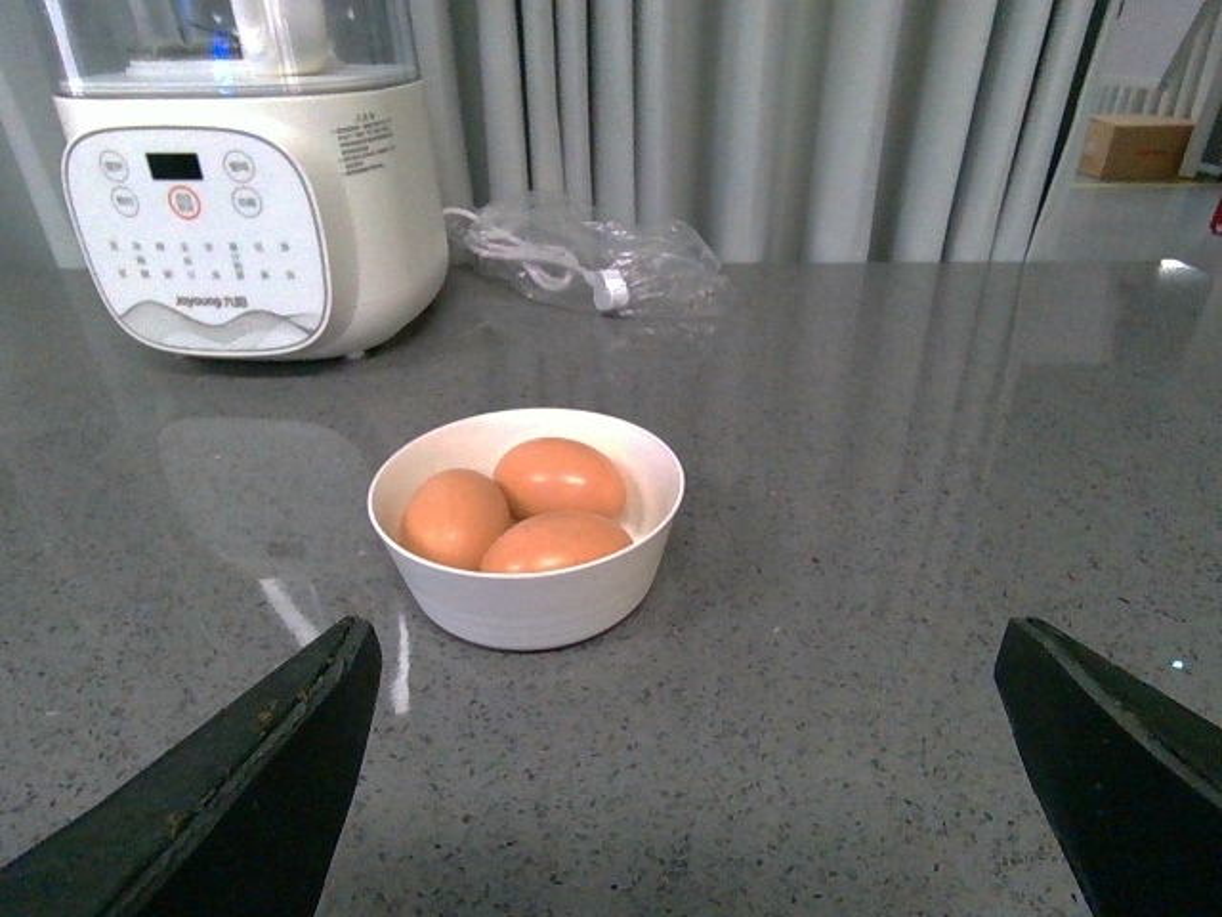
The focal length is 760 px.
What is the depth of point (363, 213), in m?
0.452
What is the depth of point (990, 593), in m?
0.298
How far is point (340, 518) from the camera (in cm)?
35.0
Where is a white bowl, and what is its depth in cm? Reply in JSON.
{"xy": [548, 610], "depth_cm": 25.0}
